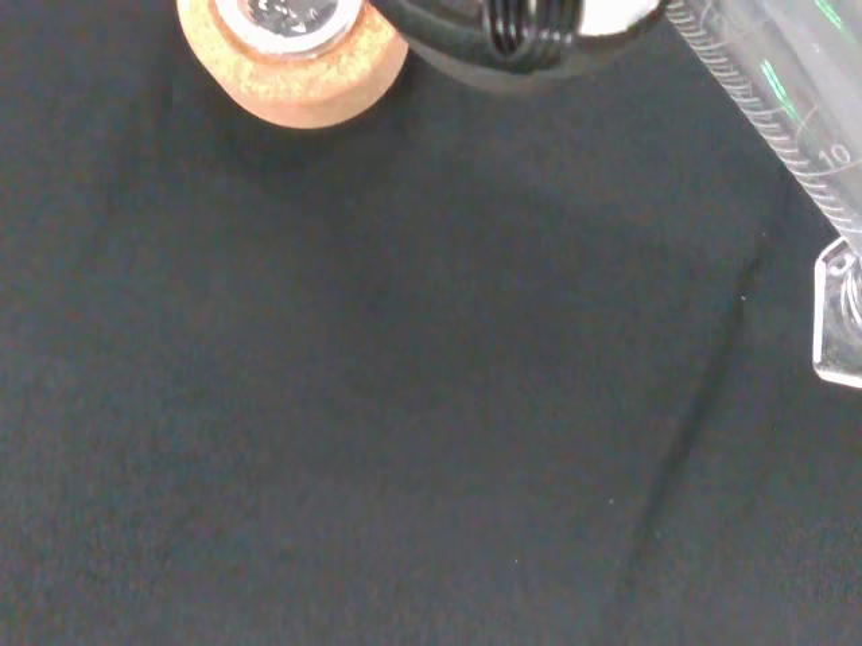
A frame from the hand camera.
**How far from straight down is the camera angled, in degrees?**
4

